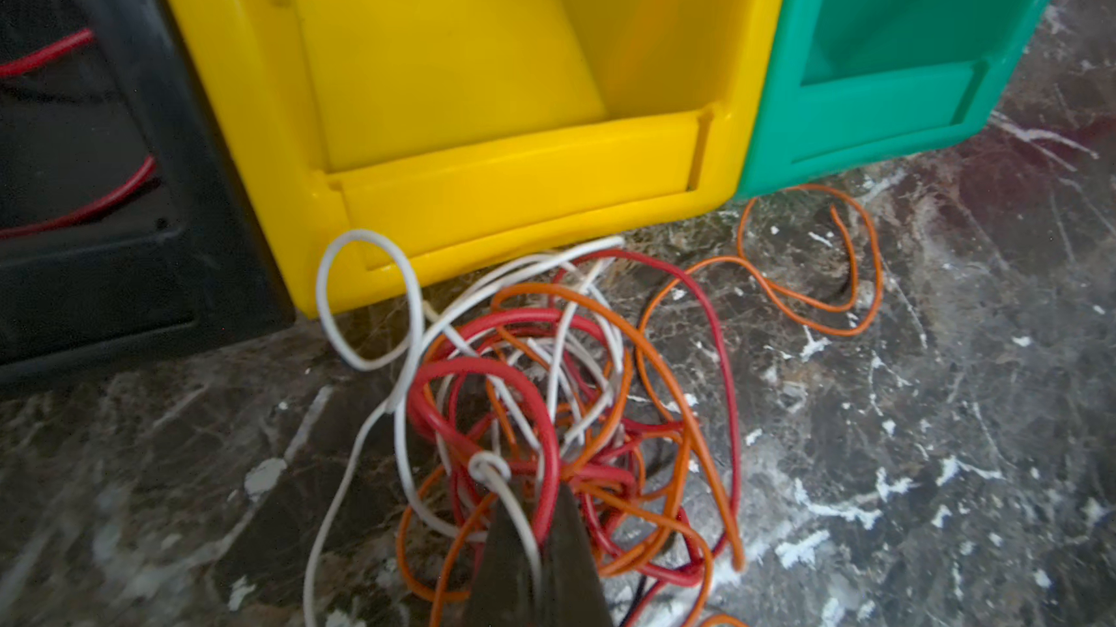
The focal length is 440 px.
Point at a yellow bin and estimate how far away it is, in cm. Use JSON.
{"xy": [479, 52], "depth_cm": 15.9}
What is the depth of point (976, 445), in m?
0.161
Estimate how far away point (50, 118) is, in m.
0.120
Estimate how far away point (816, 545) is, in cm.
13.6
